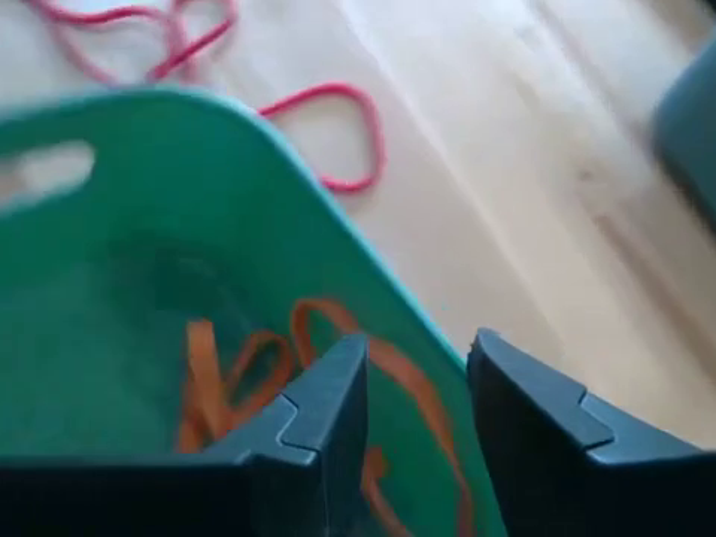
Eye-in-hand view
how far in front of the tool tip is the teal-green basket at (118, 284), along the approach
Close to 4.4 cm.

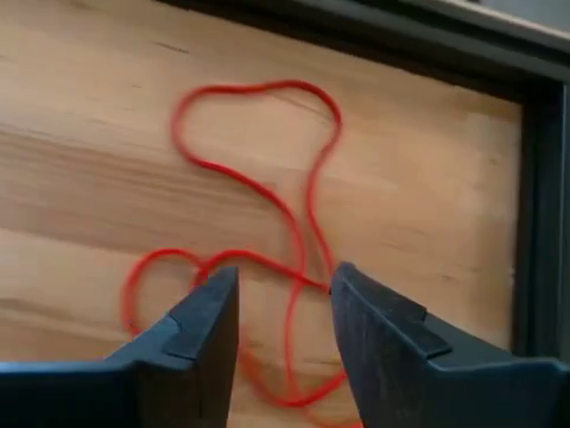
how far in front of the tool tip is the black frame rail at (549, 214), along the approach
Close to 4.0 cm.

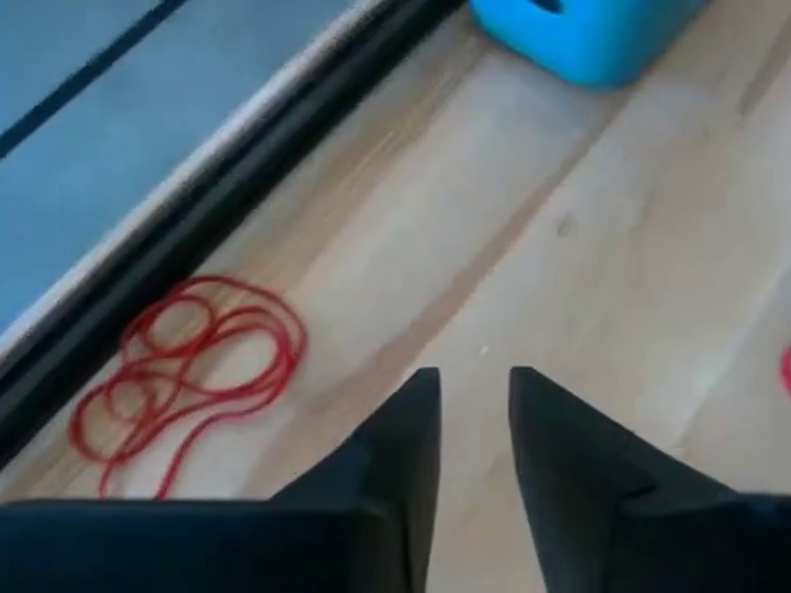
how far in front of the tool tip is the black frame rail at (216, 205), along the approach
Close to 11.4 cm.

